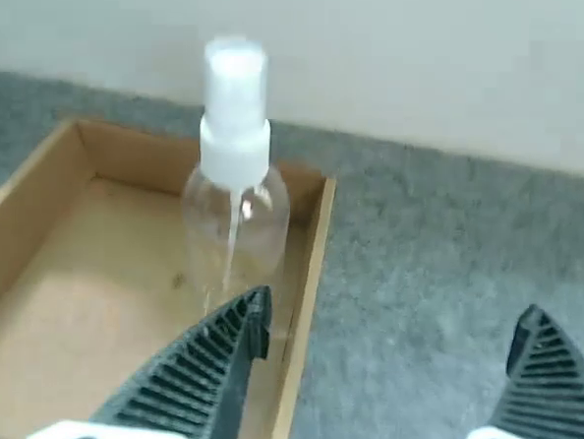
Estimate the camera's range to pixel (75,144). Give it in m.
About 0.258 m from the camera.

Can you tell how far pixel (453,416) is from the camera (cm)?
Around 21.1 cm.

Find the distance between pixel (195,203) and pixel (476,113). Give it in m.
It comes to 0.235 m.

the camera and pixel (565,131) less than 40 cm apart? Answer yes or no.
yes

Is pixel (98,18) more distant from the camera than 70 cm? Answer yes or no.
no

